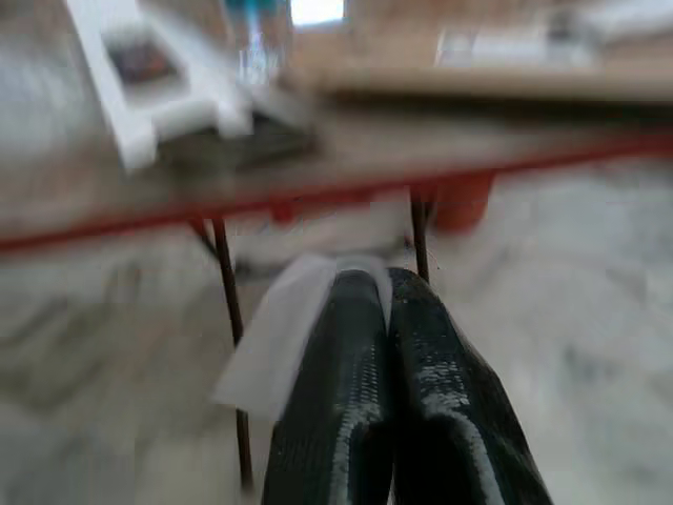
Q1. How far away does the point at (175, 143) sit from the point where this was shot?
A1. 22.4 centimeters

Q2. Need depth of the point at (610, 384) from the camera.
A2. 89.7 centimeters

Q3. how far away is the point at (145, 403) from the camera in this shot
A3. 95.9 centimeters

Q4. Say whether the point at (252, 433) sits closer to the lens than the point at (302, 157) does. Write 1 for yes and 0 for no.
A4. 0

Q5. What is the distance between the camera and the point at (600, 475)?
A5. 80.3 centimeters

